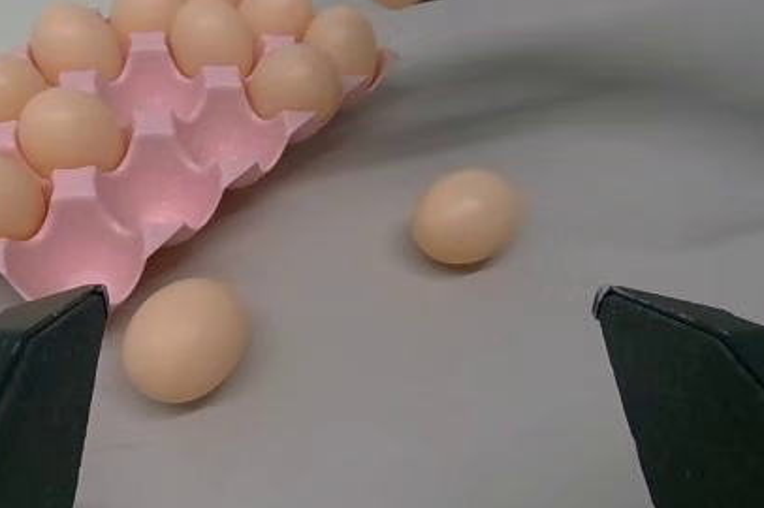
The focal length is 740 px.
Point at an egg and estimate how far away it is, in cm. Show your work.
Location: (189, 335)
Endpoints: (137, 388), (233, 292)
Size in the image = √((233 − 137)² + (388 − 292)²) = 136 px
Actual size ≈ 4.5 cm
Distance = focal length × actual size / size in the image = 740 × 4.5 / 136 = 24.5 cm
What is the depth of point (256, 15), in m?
0.369
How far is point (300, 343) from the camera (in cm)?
27.5
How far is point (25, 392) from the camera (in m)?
0.072
